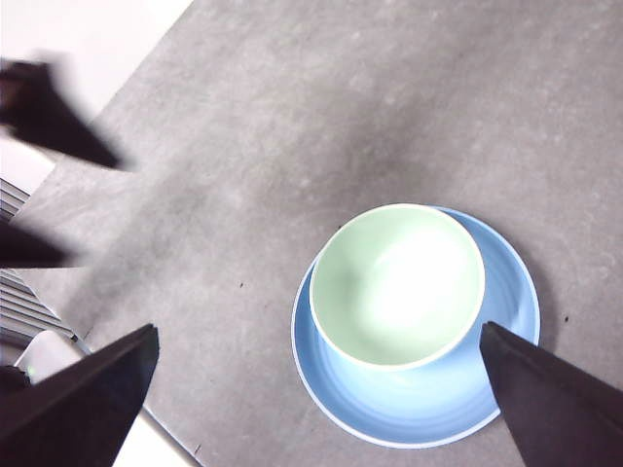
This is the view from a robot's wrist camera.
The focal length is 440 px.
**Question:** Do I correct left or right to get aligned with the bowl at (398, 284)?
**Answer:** Right!

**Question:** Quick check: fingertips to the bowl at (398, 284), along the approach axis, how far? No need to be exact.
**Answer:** The bowl at (398, 284): 0.25 metres.

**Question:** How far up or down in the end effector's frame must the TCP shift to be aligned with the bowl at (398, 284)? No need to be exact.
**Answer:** Shift 0.11 metres down.

